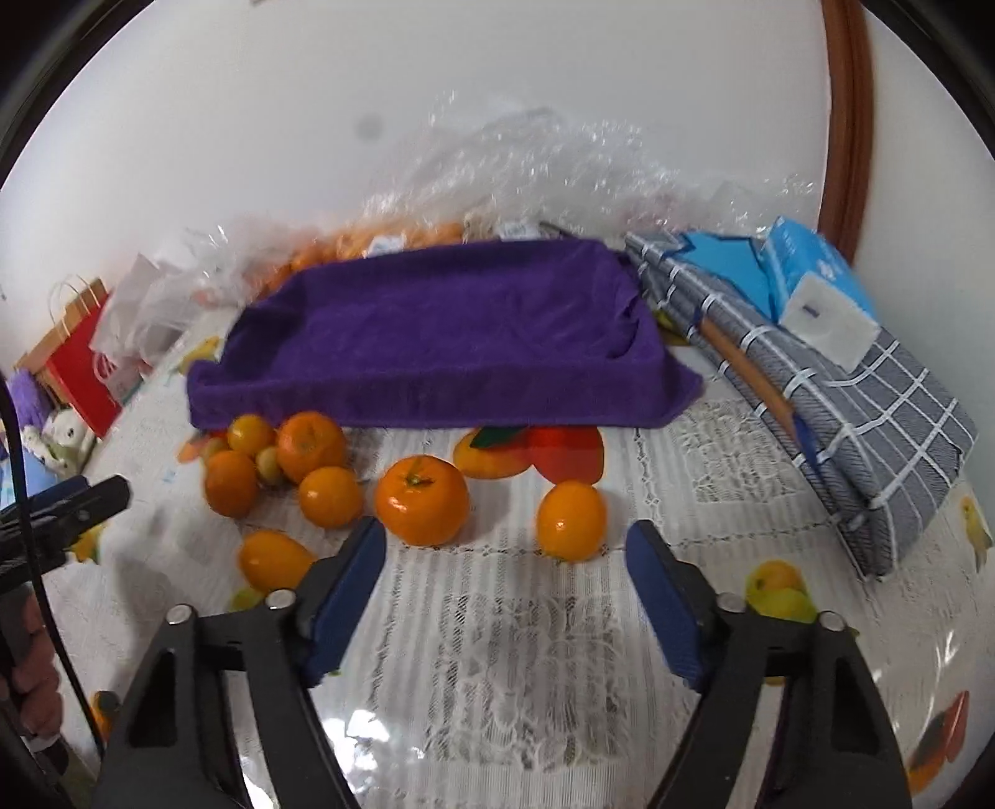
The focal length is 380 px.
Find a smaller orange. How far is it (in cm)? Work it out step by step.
Position in the image: (571, 519)
Endpoints: (571, 480), (571, 562)
Size in the image = 562 − 480 = 82 px
Actual size ≈ 3.5 cm
Distance = focal length × actual size ÷ size in the image = 380 × 3.5 ÷ 82 = 16.2 cm
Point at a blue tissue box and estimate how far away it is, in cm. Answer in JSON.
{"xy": [814, 280], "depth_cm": 19.5}
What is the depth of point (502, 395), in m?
0.212
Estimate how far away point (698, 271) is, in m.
0.255
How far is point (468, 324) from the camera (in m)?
0.299
